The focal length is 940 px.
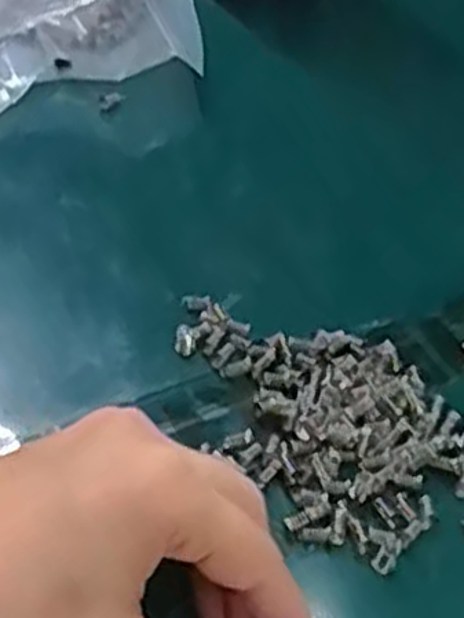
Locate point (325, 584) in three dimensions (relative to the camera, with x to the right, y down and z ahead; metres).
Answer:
(0.030, 0.086, 0.291)

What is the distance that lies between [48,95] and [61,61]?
0.02 meters

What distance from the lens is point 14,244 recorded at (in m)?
0.41

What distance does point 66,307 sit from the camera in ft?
1.24

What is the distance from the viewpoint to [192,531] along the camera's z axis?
0.23 m

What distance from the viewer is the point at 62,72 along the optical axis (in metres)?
0.52

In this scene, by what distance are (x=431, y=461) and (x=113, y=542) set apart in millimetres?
146

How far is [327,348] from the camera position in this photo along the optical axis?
362 mm

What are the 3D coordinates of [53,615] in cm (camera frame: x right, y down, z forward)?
(-4.2, 7.2, 21.2)

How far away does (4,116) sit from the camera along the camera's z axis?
0.48m

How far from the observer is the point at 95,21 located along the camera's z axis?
53.7 cm

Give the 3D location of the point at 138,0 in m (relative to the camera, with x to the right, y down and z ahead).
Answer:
(-0.054, -0.172, 0.556)

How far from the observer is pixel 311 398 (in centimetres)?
34.4

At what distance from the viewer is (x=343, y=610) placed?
28.5cm
